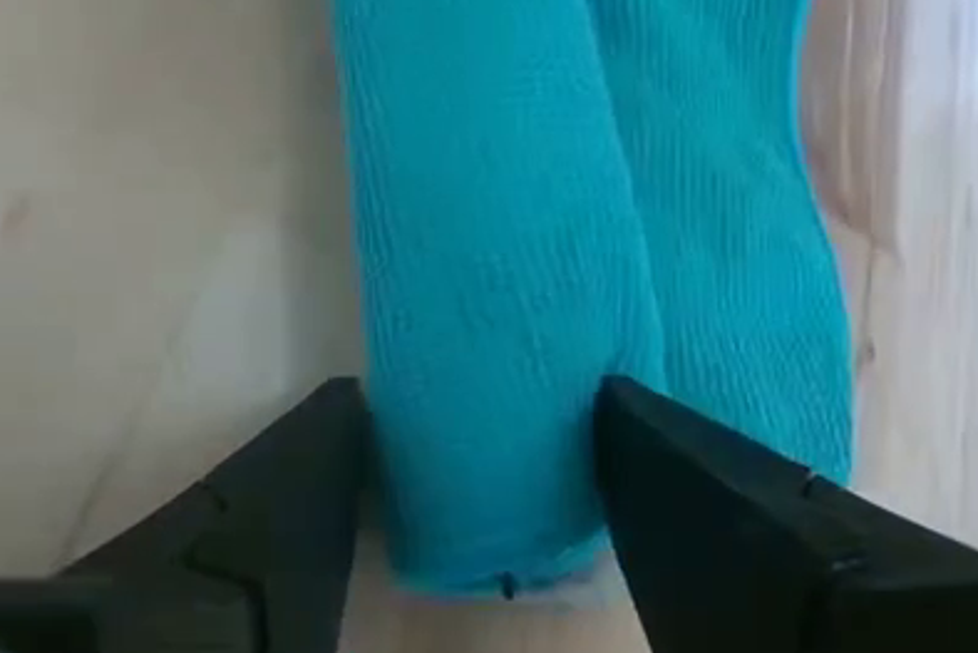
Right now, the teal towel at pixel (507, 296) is 0.6 inches from the gripper tips.
